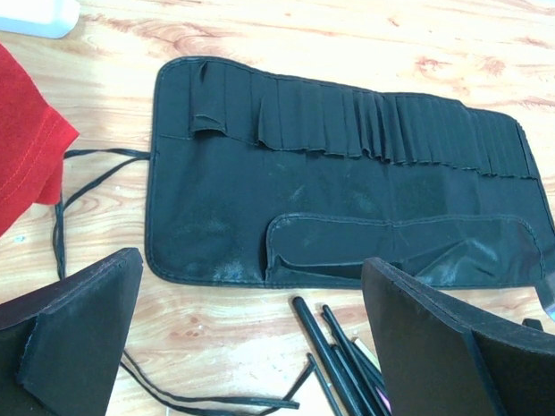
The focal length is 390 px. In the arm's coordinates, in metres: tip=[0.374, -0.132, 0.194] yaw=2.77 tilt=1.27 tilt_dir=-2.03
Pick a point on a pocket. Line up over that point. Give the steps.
Pocket: pixel (459, 251)
Spot straight below the gripper: (192, 319)
Error right in the picture ≈ 0.263 m
Error up in the picture ≈ 0.077 m
Picture right, in the arm's axes = (cos(yaw), sin(yaw)) = (cos(2.77), sin(2.77)) = (-0.932, 0.363)
Picture up, in the arm's axes = (-sin(yaw), cos(yaw)) = (-0.363, -0.932)
Move = error right × picture right + error up × picture up = 0.263 × (-0.932, 0.363) + 0.077 × (-0.363, -0.932) = (-0.273, 0.024) m
Goal = tip + move = (0.374, -0.132) + (-0.273, 0.024) = (0.101, -0.108) m
Length of the move = √((-0.273)² + 0.024²) = 0.274 m
Already lined up (within 0.02 m)? 0.274 ≥ 0.02, so no
